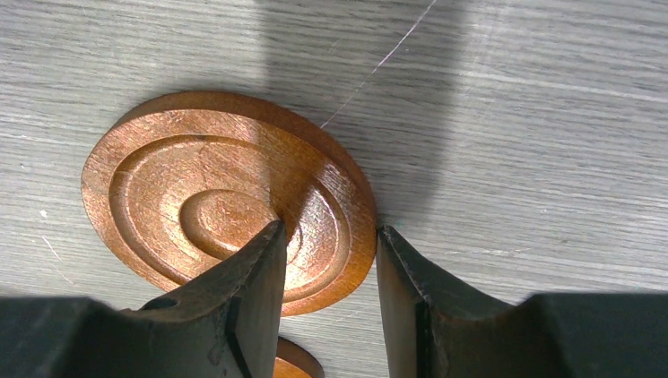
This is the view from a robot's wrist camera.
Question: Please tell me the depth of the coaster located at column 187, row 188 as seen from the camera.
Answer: Maybe 0.138m.

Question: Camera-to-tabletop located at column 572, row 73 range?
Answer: Somewhere near 0.106m.

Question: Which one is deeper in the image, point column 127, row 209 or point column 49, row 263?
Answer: The more distant is point column 49, row 263.

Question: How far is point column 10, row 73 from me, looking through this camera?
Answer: Approximately 0.123m.

